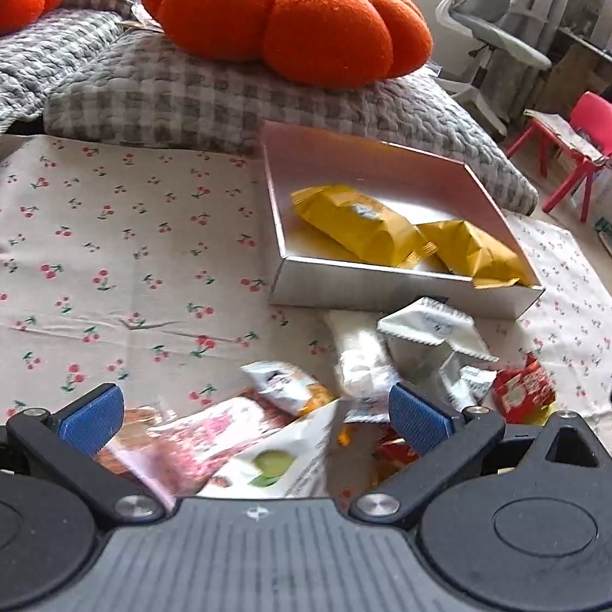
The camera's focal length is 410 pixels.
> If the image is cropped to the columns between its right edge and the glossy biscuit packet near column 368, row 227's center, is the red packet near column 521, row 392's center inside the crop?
yes
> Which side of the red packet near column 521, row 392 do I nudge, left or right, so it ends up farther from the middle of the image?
left
